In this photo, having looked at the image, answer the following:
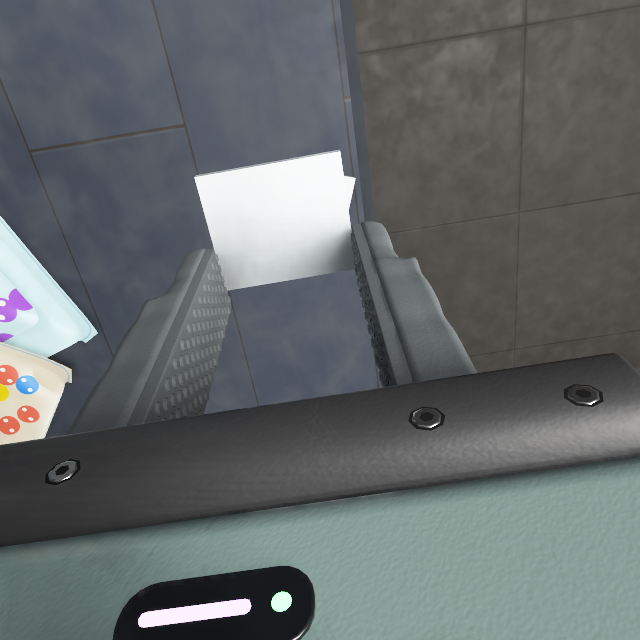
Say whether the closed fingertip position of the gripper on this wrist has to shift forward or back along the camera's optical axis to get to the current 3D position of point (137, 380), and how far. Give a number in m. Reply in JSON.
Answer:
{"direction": "back", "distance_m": 0.076}

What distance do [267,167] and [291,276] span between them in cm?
3.8

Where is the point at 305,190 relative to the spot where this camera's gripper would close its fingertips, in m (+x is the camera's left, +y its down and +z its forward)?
(-0.006, -0.023, -0.016)

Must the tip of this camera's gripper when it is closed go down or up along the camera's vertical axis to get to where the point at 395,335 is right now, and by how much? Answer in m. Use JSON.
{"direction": "down", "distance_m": 0.022}

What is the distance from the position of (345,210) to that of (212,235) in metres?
0.05

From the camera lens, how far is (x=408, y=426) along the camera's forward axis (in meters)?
0.07

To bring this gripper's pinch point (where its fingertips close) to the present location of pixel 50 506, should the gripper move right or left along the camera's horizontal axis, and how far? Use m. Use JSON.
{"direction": "left", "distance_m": 0.023}

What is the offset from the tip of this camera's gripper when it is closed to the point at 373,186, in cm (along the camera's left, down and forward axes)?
(-13.7, -29.6, 103.1)

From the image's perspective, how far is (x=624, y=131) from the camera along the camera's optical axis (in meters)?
1.18

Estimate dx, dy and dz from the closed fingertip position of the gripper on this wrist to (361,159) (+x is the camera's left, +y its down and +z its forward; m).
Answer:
(-0.047, -0.122, 0.268)

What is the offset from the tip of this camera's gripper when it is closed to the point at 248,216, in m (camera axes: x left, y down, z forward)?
(0.013, -0.016, -0.012)

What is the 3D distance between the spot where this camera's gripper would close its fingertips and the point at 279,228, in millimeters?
16

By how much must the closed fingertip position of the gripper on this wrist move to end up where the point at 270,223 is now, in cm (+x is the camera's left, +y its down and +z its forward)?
(0.6, -1.4, -1.1)

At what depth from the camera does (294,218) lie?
0.17 meters

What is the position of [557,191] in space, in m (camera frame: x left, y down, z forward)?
(-0.571, -0.309, 1.242)

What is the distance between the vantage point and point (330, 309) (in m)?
0.47

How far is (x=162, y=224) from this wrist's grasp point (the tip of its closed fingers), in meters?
0.27

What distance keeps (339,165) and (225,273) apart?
54 millimetres

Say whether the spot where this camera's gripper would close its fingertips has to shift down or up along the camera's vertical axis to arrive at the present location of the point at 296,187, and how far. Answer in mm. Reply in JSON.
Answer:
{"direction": "up", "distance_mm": 24}

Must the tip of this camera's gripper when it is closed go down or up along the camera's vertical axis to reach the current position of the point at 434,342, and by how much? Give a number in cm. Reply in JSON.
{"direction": "down", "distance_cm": 2.3}
